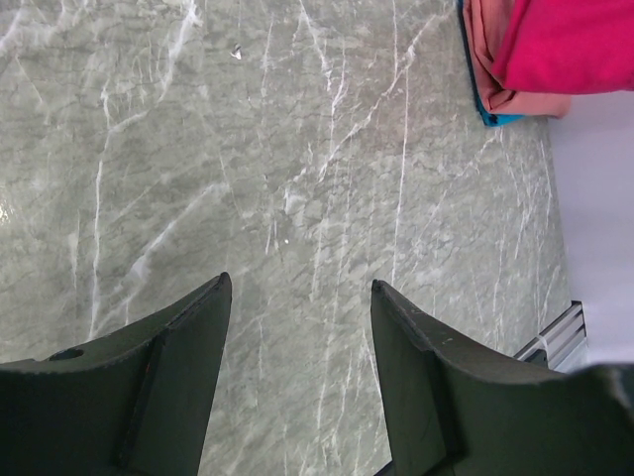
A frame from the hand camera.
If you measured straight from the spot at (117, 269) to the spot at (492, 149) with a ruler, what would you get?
about 515 millimetres
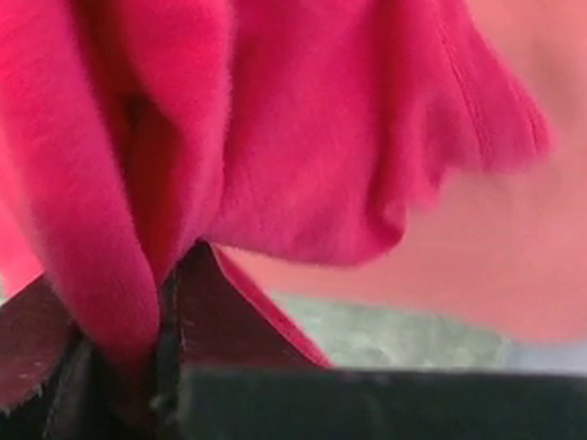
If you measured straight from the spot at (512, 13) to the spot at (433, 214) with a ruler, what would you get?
about 94 millimetres
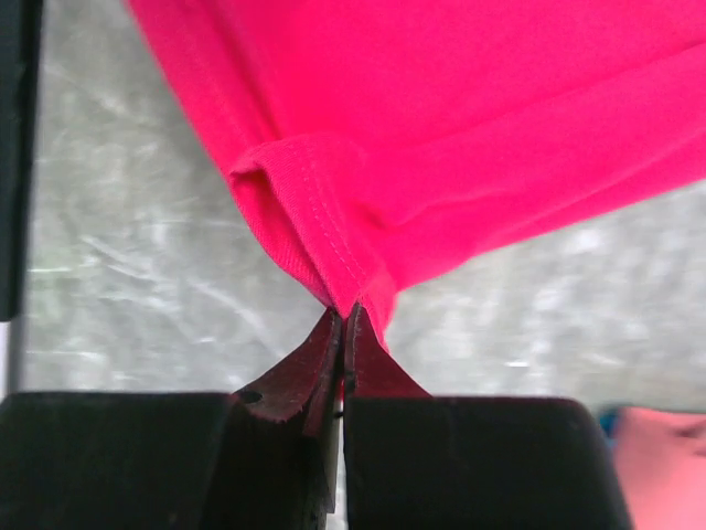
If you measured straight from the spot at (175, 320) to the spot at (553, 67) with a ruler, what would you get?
about 237 millimetres
